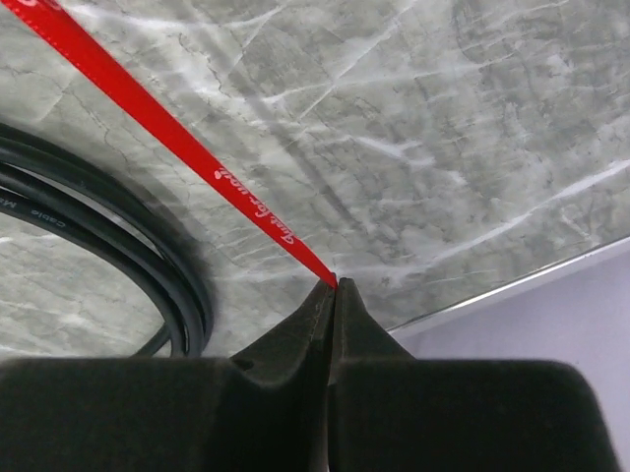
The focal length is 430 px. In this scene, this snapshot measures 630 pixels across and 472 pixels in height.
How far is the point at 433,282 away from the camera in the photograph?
17.5cm

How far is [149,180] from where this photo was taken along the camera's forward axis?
132mm

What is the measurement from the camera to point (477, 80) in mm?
119

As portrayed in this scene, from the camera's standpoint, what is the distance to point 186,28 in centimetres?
10.5

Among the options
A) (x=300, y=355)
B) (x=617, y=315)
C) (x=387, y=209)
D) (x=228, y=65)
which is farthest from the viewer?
(x=617, y=315)

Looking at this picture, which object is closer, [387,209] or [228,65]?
[228,65]

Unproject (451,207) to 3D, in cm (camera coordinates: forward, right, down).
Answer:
(15.0, 4.9, -1.0)

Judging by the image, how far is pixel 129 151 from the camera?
0.126 metres

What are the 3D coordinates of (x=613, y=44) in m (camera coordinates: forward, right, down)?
(0.114, 0.086, -0.055)

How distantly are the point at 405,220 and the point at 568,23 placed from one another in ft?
0.251

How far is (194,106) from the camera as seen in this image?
0.118 metres

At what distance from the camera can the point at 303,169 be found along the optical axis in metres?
0.134

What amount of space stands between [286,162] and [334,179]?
0.053 ft

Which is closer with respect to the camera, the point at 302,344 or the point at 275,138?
the point at 302,344

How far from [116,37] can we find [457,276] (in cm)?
14.2

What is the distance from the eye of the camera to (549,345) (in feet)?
0.687
